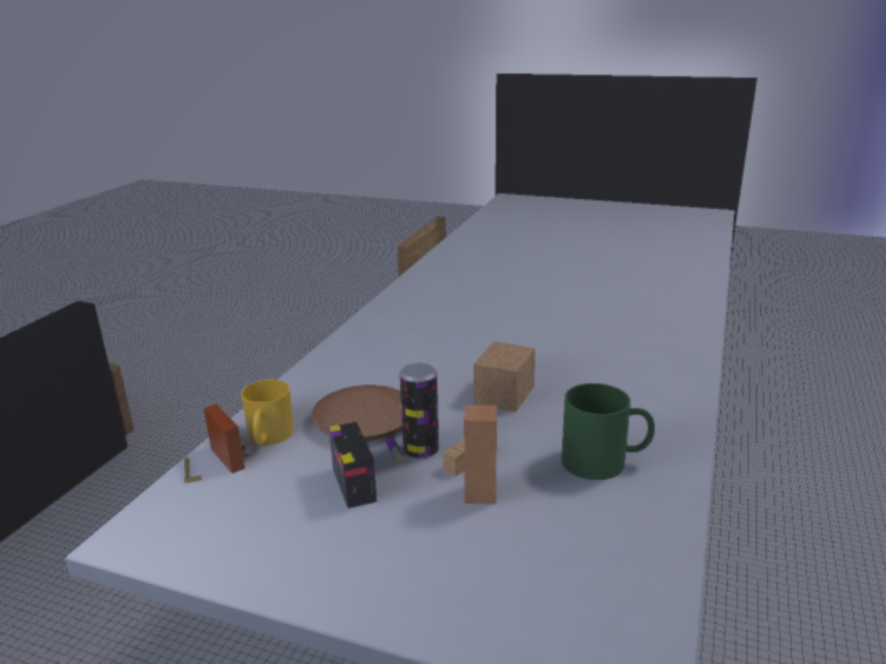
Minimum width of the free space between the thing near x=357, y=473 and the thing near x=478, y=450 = 4.6 inches
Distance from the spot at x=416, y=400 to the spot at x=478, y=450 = 5.2 inches
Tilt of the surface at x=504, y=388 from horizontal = 90°
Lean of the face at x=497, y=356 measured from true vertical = 90°
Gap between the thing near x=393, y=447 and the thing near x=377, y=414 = 0.3 inches
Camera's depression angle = 25°
